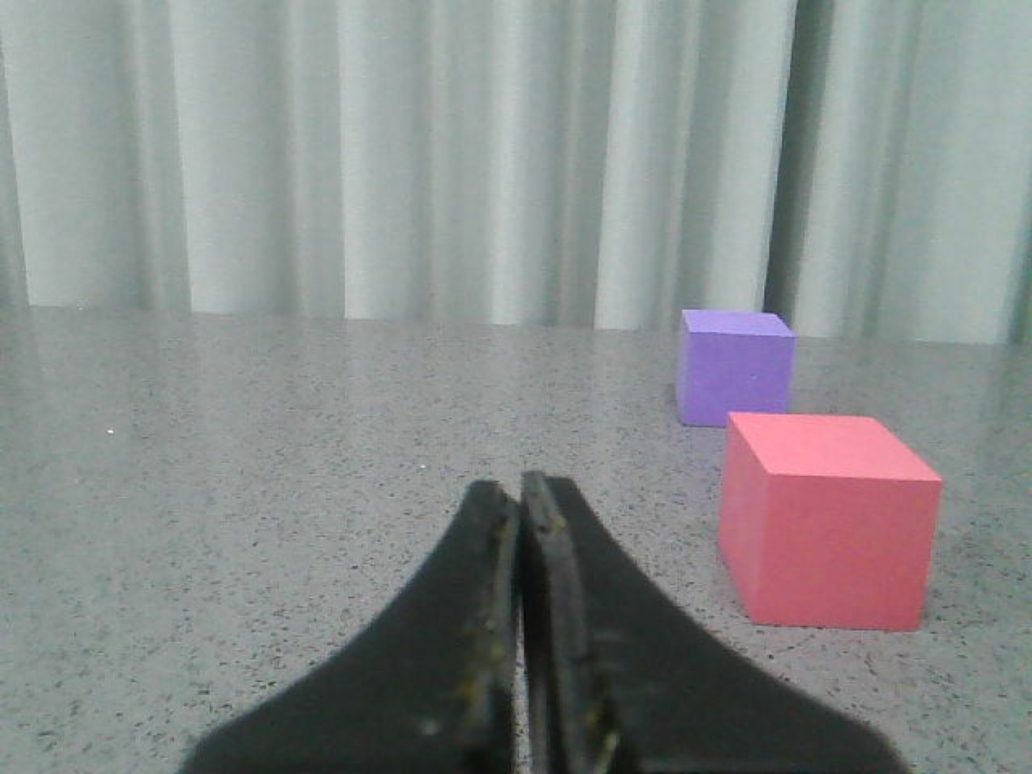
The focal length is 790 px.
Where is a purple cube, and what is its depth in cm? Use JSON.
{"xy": [737, 365], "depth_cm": 47.0}
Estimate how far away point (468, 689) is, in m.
0.065
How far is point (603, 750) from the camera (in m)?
0.063
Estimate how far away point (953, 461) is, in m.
0.439
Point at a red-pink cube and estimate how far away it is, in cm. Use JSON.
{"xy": [826, 516], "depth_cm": 27.9}
